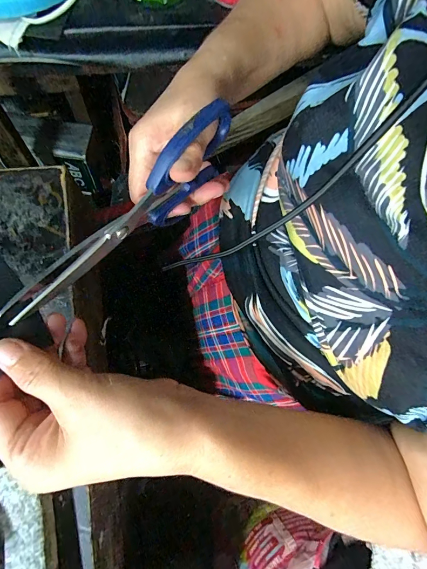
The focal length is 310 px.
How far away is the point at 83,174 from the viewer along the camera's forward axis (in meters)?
0.813

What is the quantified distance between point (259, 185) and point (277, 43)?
121 mm

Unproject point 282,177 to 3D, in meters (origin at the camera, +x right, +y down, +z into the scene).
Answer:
(0.055, -0.087, 0.254)

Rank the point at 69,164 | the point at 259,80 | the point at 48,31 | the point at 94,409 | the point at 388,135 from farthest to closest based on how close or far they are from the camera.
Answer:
the point at 69,164 → the point at 48,31 → the point at 259,80 → the point at 388,135 → the point at 94,409

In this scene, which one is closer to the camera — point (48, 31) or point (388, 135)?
point (388, 135)

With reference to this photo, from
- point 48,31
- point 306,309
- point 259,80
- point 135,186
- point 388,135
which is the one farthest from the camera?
point 48,31

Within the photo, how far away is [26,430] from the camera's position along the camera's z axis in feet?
0.505

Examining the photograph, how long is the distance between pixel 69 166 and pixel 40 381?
772 mm

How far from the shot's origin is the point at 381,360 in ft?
0.654

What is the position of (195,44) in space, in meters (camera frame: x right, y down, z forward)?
(-0.026, -0.348, 0.457)

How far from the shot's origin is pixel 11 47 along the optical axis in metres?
0.419

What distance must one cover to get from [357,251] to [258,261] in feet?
0.271

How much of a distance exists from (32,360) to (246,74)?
276 mm

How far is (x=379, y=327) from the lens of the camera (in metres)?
0.197

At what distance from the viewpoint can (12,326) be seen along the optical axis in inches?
6.97

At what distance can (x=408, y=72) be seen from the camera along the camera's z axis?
0.178 metres

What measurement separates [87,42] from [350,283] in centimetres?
48.1

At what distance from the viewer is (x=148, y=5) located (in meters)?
0.434

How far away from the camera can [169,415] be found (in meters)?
0.161

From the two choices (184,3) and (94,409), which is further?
(184,3)

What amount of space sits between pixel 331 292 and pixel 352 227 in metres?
0.047

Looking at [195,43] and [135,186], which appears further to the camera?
[195,43]

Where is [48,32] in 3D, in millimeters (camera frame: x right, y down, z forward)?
(-220, -336, 416)
